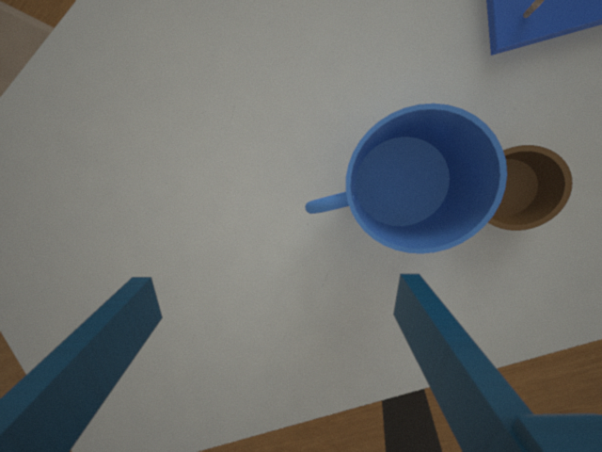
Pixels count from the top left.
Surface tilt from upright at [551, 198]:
8 degrees
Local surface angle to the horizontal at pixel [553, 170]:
83 degrees
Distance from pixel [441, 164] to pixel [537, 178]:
7.1 centimeters
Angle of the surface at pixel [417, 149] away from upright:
90 degrees
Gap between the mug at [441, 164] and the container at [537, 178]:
0.6 centimeters
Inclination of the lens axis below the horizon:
73 degrees
